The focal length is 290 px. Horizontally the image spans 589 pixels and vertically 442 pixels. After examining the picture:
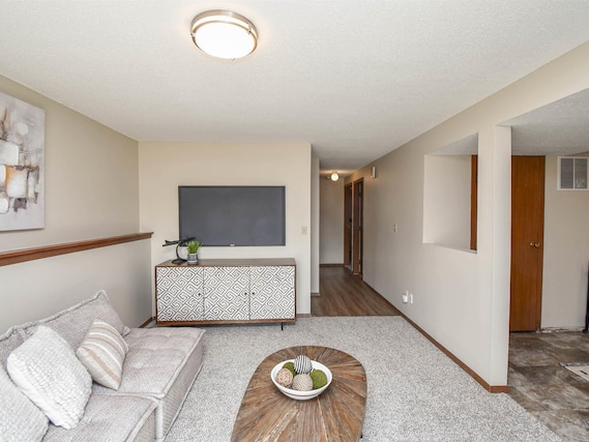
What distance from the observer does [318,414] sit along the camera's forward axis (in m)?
1.37

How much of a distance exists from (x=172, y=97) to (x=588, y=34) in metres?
2.55

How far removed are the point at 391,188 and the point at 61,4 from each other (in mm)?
3887

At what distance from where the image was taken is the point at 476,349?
238 centimetres

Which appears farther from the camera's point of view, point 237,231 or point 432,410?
point 237,231

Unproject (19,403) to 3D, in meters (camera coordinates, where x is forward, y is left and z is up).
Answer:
(1.23, 1.16, -0.77)

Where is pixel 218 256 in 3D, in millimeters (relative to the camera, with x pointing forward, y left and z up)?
(3757, 974, -453)

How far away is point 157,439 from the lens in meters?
1.69

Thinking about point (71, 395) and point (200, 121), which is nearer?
point (71, 395)

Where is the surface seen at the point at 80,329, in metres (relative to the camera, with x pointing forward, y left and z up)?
(1.88, 1.37, -0.70)

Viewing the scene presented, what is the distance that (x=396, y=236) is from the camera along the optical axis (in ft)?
13.3

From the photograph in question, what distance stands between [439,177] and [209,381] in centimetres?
306

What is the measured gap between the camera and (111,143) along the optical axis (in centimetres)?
309

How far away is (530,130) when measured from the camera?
2.29 metres

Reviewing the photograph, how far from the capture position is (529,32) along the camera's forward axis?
1.42 meters

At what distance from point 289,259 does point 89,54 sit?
2769mm

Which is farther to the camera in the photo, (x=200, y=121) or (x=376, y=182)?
(x=376, y=182)

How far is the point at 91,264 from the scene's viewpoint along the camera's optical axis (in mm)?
2636

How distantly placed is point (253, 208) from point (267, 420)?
265 cm

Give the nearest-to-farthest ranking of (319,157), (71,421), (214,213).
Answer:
(71,421) < (214,213) < (319,157)

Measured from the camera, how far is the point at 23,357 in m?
1.34

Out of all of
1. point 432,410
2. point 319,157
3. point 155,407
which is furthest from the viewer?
point 319,157

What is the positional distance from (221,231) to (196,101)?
5.77 feet
